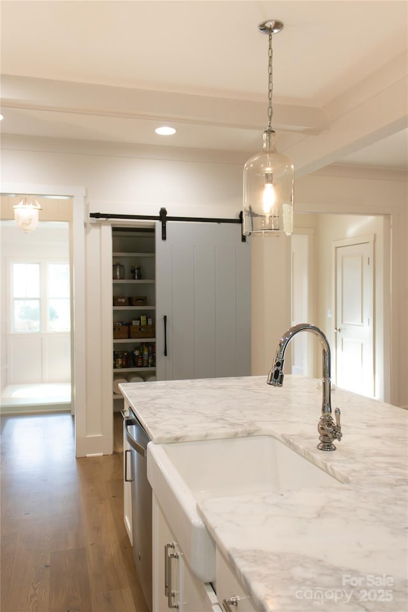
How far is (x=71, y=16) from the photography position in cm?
240

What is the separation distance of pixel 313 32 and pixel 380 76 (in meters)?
0.64

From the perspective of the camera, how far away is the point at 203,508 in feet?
3.75

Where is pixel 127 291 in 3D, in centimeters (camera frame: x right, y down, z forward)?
(-91, -17, 580)

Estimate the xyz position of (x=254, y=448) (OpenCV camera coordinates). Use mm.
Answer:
(186, 530, 1819)

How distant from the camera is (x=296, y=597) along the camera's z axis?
797 mm

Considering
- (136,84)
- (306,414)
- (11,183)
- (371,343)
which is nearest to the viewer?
(306,414)

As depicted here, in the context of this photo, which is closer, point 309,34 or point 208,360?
point 309,34

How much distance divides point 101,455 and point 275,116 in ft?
10.1

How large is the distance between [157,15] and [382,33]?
118 centimetres

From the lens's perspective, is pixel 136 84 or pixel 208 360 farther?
pixel 208 360

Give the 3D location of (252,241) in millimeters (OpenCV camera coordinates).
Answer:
(460, -610, 4613)

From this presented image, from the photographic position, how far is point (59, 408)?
5961mm

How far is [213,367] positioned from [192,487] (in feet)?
9.10

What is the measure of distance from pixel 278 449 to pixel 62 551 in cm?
159

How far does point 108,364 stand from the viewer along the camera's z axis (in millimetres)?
4262

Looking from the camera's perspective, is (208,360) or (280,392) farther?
(208,360)

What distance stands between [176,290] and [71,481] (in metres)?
1.80

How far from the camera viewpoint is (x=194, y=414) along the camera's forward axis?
6.73ft

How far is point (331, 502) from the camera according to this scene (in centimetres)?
115

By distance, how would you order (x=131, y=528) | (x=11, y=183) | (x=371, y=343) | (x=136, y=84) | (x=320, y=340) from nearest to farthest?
1. (x=320, y=340)
2. (x=131, y=528)
3. (x=136, y=84)
4. (x=11, y=183)
5. (x=371, y=343)

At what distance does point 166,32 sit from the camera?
99.4 inches

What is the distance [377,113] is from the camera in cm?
301
